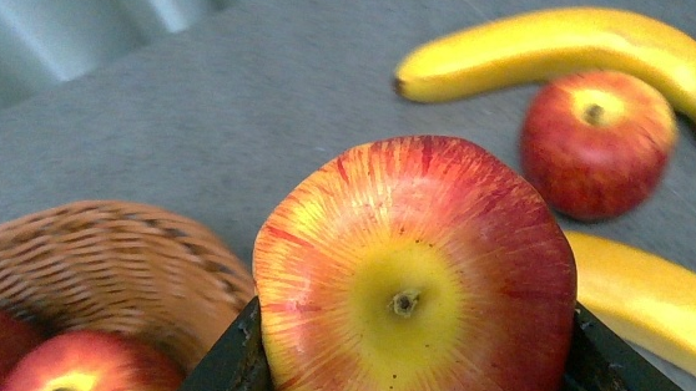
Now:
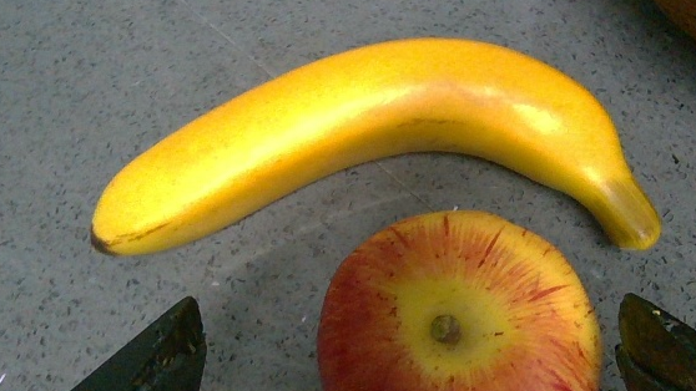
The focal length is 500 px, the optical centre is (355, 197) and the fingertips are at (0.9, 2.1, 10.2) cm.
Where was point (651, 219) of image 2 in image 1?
out of view
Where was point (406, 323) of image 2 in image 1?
[576, 105]
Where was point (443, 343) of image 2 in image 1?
[592, 115]
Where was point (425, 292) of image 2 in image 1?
[588, 96]
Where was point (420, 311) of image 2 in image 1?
[584, 102]
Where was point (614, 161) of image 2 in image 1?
out of view
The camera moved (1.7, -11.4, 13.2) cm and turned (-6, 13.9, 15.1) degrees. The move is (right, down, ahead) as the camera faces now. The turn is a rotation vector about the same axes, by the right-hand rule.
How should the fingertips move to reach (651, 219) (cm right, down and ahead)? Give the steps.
Match in image 1: out of view, so can't triangulate
Depth by eye ≈ 15.3 cm
Right of the camera = (x - centre x) × depth / focal length = (651 - 355) × 15.3 / 500 = 9.1 cm
Down from the camera = (y - centre y) × depth / focal length = (219 - 197) × 15.3 / 500 = 0.7 cm
Offset = (right, down, depth) - fingertips = (9.1, 0.7, 15.3) - (0.9, 2.1, 10.2) = (8.2, -1.4, 5.1) cm
Would the fingertips close on that exact spot? no
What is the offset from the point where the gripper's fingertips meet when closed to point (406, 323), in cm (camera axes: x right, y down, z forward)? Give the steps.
Match in image 1: (576, 105)
Lens distortion: small
Corrected for the turn = (576, 105) rotated by (6, -13.9, -15.1) degrees = (412, 21)
Disparity in y = 21 - 323 = -302 px
Pixels from centre = 21 - 197 = -176 px
Depth = (focal length × move down - pixels from centre × move ahead) / disparity = (500 × (-11.4) - (-176) × 13.2) / (-302) = (-5700 - (-2323.2)) / (-302) = -3376.8 / (-302) = 11.2 cm
Right of the camera = (x - centre x) × depth / focal length = (406 - 355) × 11.2 / 500 = 1.1 cm
Down from the camera = (y - centre y) × depth / focal length = (323 - 197) × 11.2 / 500 = 2.8 cm
Offset = (right, down, depth) - fingertips = (1.1, 2.8, 11.2) - (0.9, 2.1, 10.2) = (0.2, 0.7, 1.0) cm
Would the fingertips close on that exact spot? maybe
